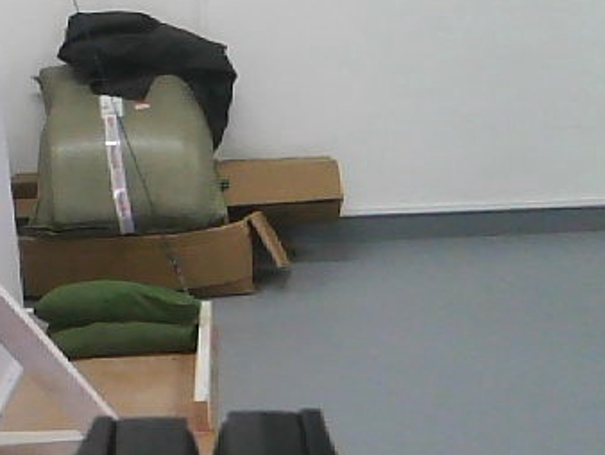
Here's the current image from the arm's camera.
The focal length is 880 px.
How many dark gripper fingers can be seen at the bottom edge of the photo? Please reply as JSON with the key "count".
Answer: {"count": 2}
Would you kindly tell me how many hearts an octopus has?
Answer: An octopus has three hearts.
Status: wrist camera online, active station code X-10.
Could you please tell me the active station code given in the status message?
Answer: The active station code is X-10.
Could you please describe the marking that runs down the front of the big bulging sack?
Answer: A pale strip with reddish printing runs down the front of the sack.
Estimate depth: the cardboard boxes @ [281, 185].
Answer: 3.11m.
If I'm looking through this camera, how far away is the spot at [362, 423]?
Answer: 2.09m.
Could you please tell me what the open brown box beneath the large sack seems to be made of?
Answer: Brown cardboard
